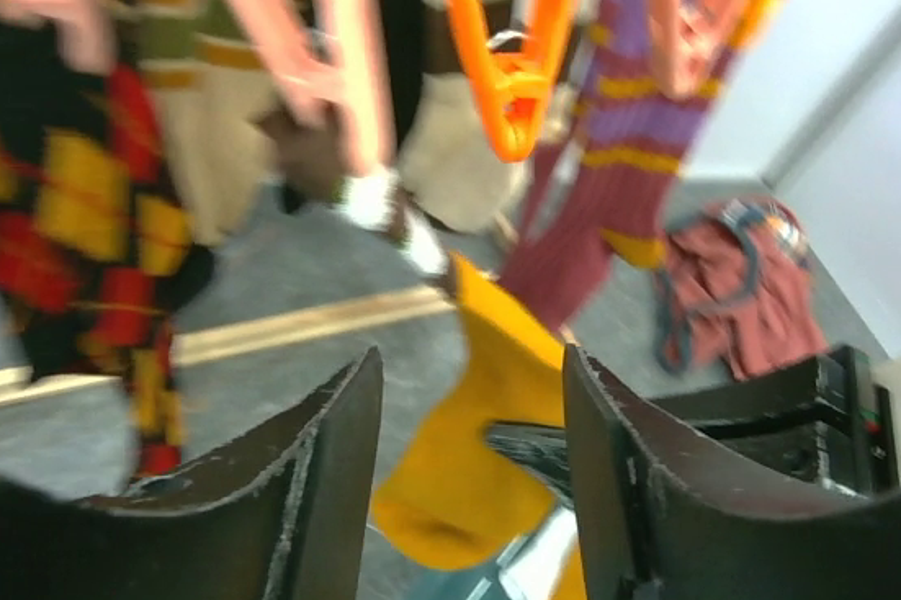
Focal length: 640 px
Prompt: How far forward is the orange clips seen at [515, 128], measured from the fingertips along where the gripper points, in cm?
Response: 6.6 cm.

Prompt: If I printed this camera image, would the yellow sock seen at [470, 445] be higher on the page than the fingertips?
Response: No.

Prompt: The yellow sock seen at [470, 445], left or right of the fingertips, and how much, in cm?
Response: Left by 0.2 cm.

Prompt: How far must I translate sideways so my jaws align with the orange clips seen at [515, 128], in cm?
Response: Right by 1.2 cm.

